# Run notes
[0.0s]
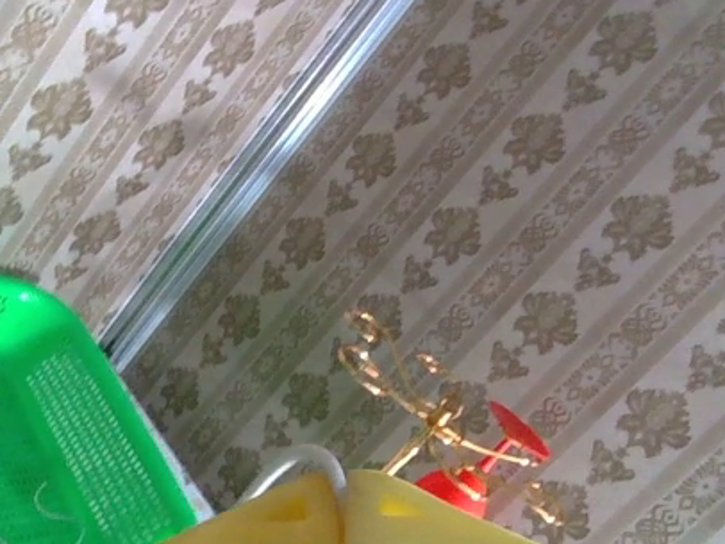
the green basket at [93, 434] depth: 70 centimetres
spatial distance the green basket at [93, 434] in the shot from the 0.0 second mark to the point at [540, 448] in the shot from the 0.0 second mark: 44 centimetres
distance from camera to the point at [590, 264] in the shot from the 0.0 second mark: 73 centimetres
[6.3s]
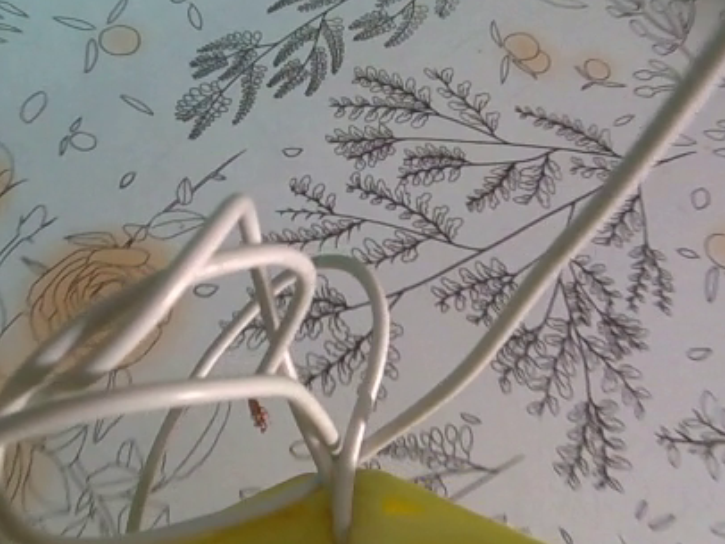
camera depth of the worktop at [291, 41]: 17 centimetres
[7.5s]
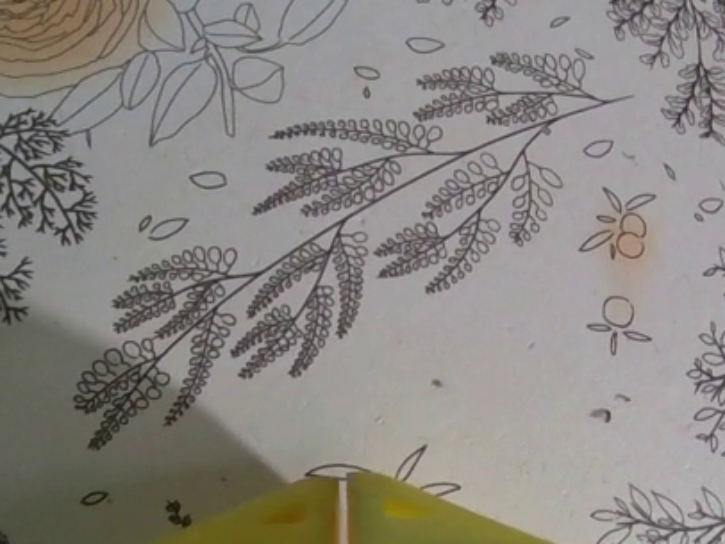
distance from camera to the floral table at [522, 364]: 11 centimetres
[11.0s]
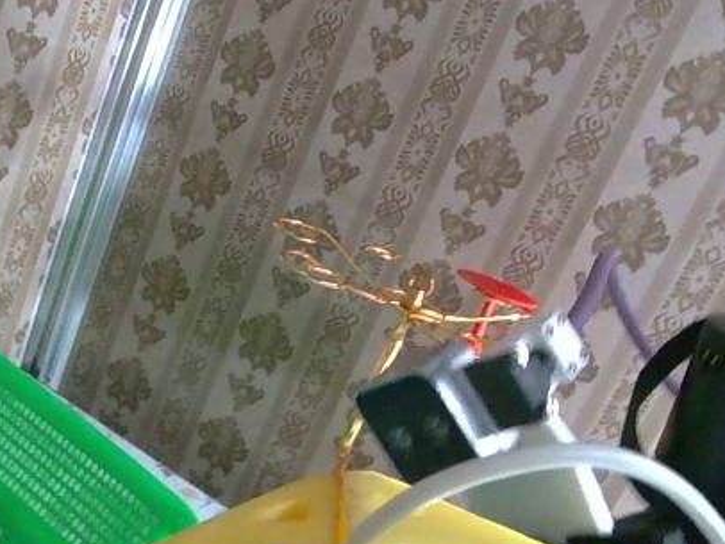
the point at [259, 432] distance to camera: 78 centimetres
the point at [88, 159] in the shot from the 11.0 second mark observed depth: 78 centimetres
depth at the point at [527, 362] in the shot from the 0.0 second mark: 75 centimetres
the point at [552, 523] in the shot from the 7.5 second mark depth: 11 centimetres
